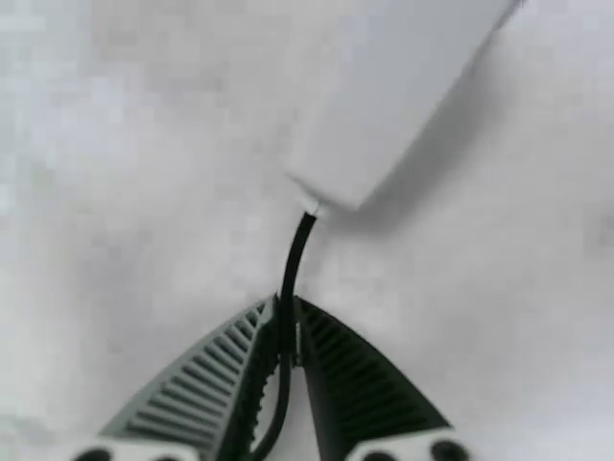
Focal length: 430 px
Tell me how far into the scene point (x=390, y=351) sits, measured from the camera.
13.1 centimetres

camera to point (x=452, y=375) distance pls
13.2 centimetres

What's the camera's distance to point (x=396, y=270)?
12.1 centimetres

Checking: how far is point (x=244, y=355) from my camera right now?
9.6 centimetres

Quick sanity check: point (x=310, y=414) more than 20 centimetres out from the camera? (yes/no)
no

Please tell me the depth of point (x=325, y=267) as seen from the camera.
12.3 centimetres

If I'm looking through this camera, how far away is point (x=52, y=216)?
12.2 centimetres

